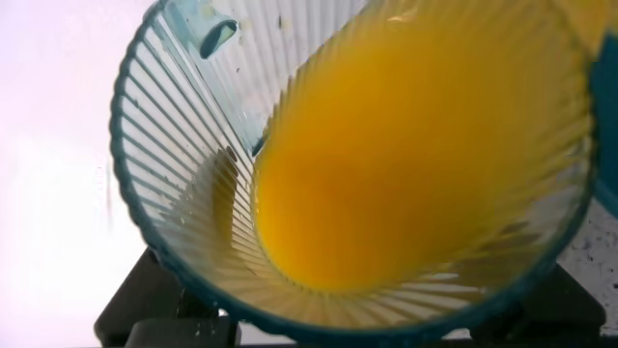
need distance the spot at pixel (578, 312) to the spot at pixel (87, 98)
I need it in m.
A straight line from the spot at pixel (578, 312) to the spot at pixel (87, 98) would be 0.320 m long.
need distance the spot at pixel (617, 220) to the spot at pixel (73, 96)
I need it in m.
A straight line from the spot at pixel (617, 220) to the spot at pixel (73, 96) would be 0.380 m long.
need distance the spot at pixel (568, 321) to the spot at pixel (593, 265)
I need it in m.
A straight line from the spot at pixel (568, 321) to the spot at pixel (593, 265) would be 0.154 m long.
Which is farther away in this picture, the spot at pixel (43, 132) or the spot at pixel (593, 265)?
Measured from the camera, the farther of the spot at pixel (43, 132) and the spot at pixel (593, 265) is the spot at pixel (43, 132).
Camera-to-spot at pixel (87, 98) range in m?
Seen from the camera, the spot at pixel (87, 98) lies at a depth of 0.258 m.
